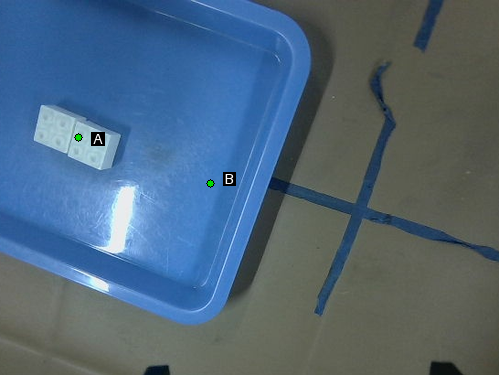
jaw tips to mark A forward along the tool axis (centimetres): 21.3
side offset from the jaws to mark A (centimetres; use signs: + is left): 17.2
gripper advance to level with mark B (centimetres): 22.2
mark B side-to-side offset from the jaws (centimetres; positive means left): 6.1
